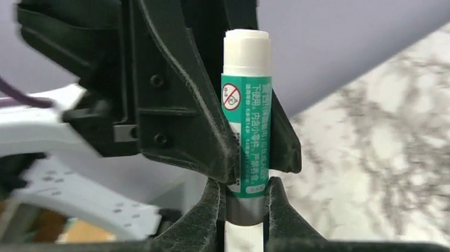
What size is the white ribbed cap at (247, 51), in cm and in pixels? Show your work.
Physical span ≈ 1.6 cm
Opposite edges: (247, 29), (247, 75)
Span in pixels = 75 - 29 = 46 px
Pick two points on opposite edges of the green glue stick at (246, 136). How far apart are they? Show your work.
Physical span ≈ 7.5 cm
Opposite edges: (246, 29), (246, 225)
Span in pixels = 225 - 29 = 196 px
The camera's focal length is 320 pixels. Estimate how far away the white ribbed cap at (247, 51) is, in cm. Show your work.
Distance = focal length × physical span / span in pixels = 320 × 1.6 / 46 = 11.1 cm
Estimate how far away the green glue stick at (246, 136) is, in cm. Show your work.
Distance = focal length × physical span / span in pixels = 320 × 7.5 / 196 = 12.2 cm
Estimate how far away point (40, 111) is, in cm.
30.6
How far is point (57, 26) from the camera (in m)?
0.209
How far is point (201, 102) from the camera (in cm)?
12.4
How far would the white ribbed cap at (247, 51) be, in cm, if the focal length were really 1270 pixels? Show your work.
Distance = focal length × physical span / span in pixels = 1270 × 1.6 / 46 = 44.2 cm
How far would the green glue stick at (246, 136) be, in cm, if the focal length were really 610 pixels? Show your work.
Distance = focal length × physical span / span in pixels = 610 × 7.5 / 196 = 23.3 cm
